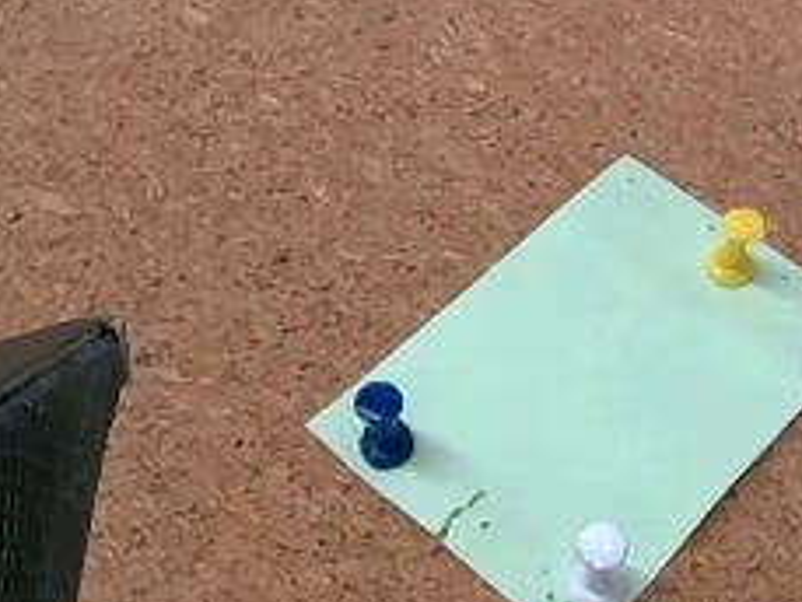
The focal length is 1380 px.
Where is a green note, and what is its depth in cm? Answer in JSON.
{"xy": [604, 390], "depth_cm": 20.2}
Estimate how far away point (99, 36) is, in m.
0.244
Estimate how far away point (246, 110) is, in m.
0.235
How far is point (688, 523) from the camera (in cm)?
18.8
